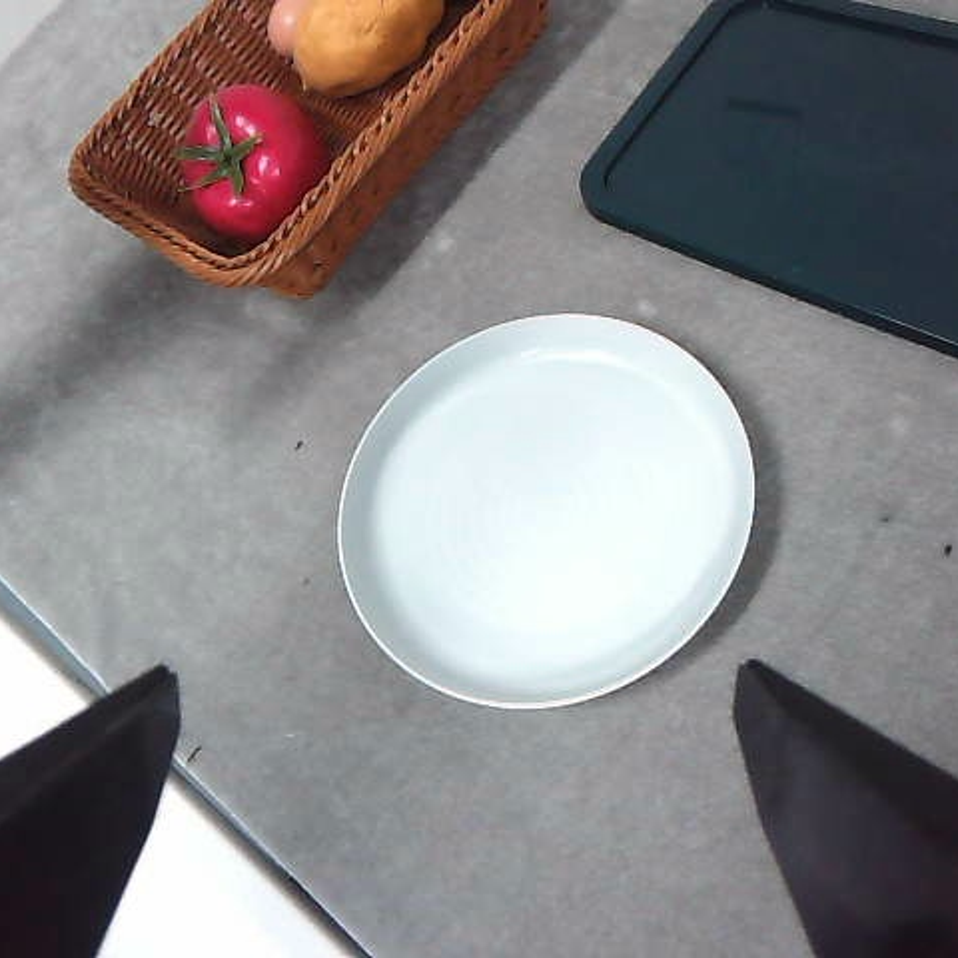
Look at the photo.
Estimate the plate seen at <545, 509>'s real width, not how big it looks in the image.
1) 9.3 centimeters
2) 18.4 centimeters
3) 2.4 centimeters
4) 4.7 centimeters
2
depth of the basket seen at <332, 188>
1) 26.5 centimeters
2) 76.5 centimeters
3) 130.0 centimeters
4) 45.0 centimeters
4
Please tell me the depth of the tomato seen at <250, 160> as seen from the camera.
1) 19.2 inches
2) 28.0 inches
1
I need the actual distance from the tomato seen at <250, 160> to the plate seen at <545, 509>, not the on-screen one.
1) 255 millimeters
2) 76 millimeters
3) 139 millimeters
1
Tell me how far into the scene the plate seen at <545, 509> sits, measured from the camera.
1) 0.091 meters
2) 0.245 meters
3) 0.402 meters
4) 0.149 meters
3
